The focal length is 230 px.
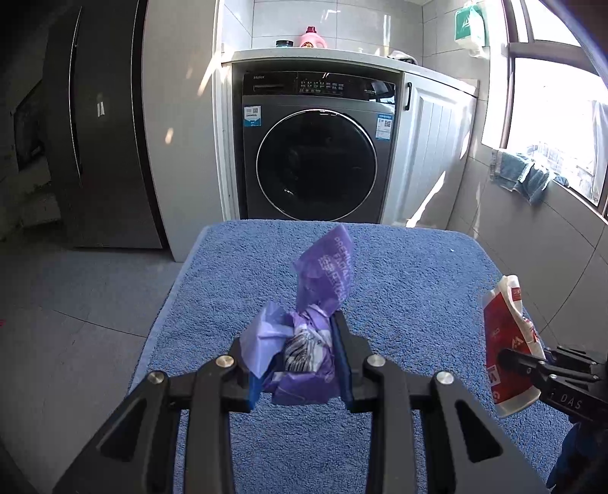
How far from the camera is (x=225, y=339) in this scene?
243 mm

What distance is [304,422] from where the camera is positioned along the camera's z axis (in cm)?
17.3

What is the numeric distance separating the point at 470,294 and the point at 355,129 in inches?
28.13

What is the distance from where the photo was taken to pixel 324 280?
121 mm

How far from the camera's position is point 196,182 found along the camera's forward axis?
0.834 metres

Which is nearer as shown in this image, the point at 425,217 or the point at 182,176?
the point at 182,176

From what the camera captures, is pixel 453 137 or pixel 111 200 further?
pixel 111 200

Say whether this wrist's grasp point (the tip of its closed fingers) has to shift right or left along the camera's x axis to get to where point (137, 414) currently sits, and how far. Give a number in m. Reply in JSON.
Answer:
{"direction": "left", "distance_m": 0.052}

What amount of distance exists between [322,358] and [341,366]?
0.46 inches

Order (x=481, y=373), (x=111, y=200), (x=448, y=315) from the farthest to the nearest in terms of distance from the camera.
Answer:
(x=111, y=200)
(x=448, y=315)
(x=481, y=373)

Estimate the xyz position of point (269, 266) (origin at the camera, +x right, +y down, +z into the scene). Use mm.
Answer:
(-46, 15, 345)

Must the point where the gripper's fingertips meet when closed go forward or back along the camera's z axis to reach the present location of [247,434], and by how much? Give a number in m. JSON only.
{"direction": "forward", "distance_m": 0.029}

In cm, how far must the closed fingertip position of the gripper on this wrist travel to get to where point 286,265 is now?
21.7

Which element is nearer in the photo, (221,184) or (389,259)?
(389,259)

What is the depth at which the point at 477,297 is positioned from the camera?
0.293 meters

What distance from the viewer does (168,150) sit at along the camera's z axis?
743 mm

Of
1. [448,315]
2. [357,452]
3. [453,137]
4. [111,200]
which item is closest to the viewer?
[357,452]

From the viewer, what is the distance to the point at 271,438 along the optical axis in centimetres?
15.9

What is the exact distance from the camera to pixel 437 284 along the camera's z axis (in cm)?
32.0

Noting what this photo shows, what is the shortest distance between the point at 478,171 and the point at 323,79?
30.43 inches

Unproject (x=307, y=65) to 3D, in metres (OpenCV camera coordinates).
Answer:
(0.025, -0.704, 0.647)

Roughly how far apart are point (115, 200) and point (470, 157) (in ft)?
5.825

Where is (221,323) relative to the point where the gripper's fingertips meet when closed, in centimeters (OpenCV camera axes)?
(-9.4, 4.5, 12.8)

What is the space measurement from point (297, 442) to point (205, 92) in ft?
3.064

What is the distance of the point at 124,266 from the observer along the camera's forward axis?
1.050m

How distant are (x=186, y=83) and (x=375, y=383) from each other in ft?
3.101

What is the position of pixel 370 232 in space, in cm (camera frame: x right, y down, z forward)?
(13.3, -4.5, 42.7)
